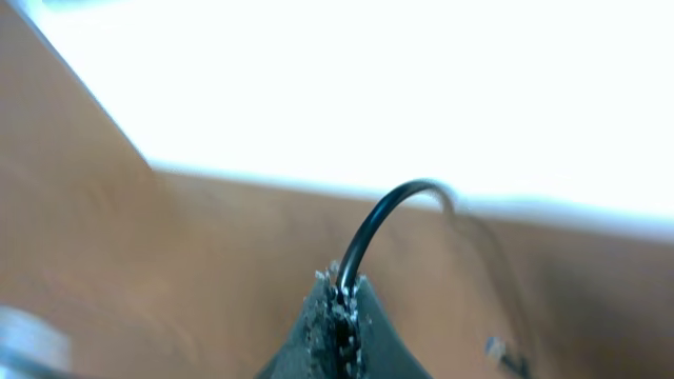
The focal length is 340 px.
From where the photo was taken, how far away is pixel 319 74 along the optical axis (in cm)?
48.3

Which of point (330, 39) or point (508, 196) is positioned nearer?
point (330, 39)

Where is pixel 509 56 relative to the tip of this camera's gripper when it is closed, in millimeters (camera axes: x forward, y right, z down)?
(272, 190, -177)

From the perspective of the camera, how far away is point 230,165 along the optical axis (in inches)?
29.12

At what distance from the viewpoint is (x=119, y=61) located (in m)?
0.647

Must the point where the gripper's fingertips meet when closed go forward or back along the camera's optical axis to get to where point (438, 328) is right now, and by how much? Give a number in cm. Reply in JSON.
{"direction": "forward", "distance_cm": 31.4}

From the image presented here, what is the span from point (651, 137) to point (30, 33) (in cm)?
100.9

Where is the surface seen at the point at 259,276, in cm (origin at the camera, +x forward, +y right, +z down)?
(52.7, -11.5, 13.6)

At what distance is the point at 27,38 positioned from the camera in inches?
25.95

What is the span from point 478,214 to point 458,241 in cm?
5.6

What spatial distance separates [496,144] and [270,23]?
0.342 metres

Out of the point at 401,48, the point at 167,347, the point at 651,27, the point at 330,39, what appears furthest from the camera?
the point at 167,347

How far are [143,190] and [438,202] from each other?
63.8cm

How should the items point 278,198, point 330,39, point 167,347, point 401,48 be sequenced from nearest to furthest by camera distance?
point 401,48
point 330,39
point 167,347
point 278,198

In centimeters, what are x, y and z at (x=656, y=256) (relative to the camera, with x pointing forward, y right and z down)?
(40.0, 38.1, 8.1)

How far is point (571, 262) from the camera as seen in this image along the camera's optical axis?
0.420 meters

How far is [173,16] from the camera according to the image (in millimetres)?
517

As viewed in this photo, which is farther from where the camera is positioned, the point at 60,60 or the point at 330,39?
the point at 60,60

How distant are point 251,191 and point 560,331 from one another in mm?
530

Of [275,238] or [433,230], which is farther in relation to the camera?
[275,238]

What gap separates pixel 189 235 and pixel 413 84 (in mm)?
472

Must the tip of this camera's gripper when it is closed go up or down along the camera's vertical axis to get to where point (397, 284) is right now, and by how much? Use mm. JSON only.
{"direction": "down", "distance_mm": 95}

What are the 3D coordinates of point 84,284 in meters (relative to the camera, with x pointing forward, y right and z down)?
(0.613, -0.451, 0.175)

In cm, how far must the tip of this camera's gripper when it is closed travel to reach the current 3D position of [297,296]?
41.4

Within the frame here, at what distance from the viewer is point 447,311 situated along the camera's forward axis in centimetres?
42.0

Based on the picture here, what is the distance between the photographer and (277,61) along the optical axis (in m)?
0.499

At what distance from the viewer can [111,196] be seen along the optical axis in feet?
2.576
